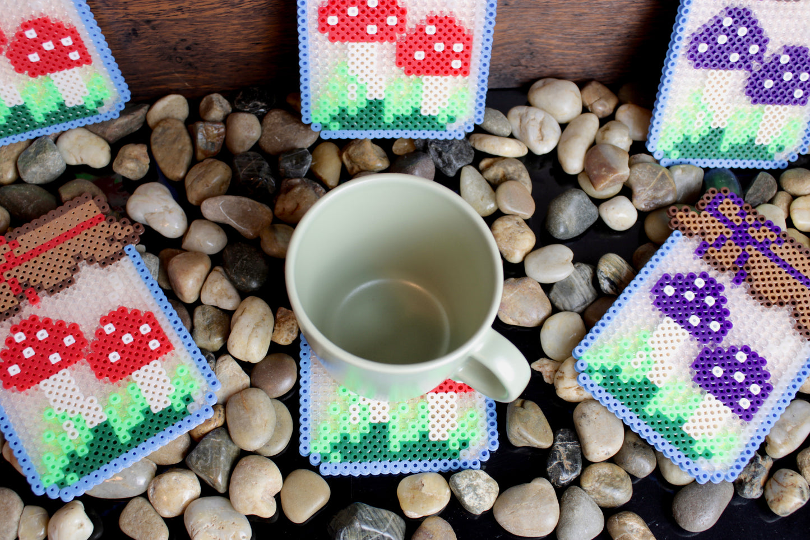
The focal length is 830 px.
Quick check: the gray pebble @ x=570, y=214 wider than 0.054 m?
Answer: No
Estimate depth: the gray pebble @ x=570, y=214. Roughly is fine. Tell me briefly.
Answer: The depth at the gray pebble @ x=570, y=214 is 0.48 m.
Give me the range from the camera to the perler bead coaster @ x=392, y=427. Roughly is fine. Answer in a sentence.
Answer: The perler bead coaster @ x=392, y=427 lies at roughly 0.42 m from the camera.
